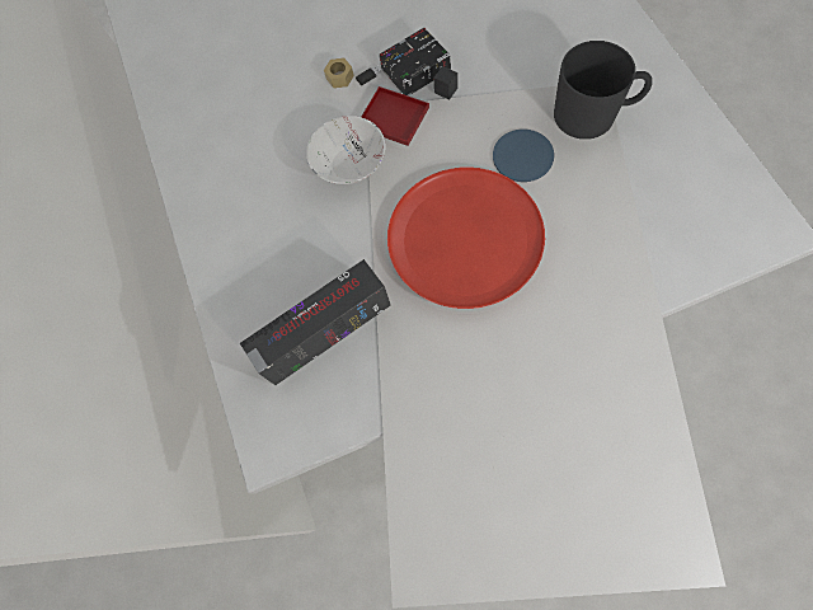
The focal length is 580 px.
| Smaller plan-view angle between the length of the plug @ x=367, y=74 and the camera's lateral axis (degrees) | 35 degrees |
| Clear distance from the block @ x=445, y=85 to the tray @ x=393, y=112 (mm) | 25 mm |
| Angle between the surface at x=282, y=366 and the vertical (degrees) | 0 degrees |
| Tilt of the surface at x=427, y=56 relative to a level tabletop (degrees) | 0 degrees |
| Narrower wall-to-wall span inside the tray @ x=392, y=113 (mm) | 71 mm |
